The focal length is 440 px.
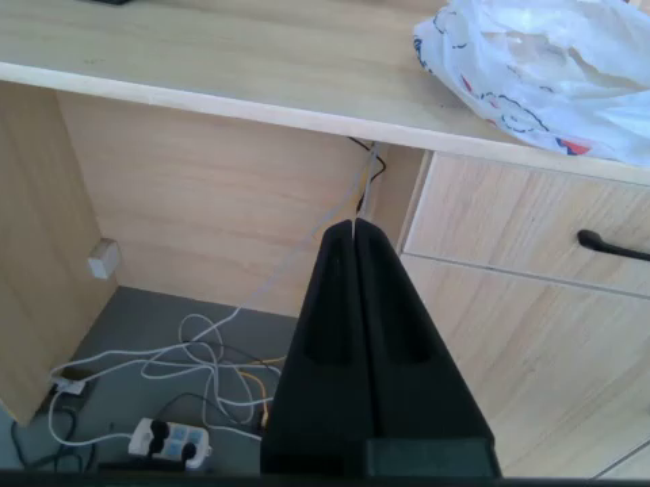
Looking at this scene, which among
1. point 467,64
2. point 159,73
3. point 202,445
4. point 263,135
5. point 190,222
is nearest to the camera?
point 467,64

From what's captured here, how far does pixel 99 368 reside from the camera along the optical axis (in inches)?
46.25

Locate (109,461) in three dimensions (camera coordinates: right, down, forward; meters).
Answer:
(-0.499, 0.505, 1.020)

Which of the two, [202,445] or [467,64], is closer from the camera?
[467,64]

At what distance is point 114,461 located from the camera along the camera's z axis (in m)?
1.020

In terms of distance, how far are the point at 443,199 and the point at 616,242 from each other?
0.174m

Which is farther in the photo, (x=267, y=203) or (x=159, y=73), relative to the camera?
(x=267, y=203)

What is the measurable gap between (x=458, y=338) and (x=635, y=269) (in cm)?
20.7

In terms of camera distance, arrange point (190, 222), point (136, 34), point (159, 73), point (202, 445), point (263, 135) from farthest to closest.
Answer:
point (190, 222) > point (202, 445) > point (263, 135) > point (136, 34) > point (159, 73)

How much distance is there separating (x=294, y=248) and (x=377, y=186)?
0.305m

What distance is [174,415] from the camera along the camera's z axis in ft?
3.642

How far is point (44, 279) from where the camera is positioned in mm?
1023

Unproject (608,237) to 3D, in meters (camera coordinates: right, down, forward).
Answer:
(0.271, -0.005, 0.433)

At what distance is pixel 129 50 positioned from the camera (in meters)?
0.441

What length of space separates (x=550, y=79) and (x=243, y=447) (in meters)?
1.000

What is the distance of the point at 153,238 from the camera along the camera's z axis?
1.205 metres

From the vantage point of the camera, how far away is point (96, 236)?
1194mm

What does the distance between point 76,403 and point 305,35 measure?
3.459ft

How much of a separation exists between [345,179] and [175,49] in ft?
1.876

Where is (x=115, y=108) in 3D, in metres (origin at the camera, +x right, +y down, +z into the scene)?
(-0.448, -0.287, 0.959)

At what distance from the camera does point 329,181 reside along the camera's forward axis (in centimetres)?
100.1

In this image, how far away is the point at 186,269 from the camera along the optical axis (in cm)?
127.0

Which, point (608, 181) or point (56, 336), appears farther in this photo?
point (56, 336)
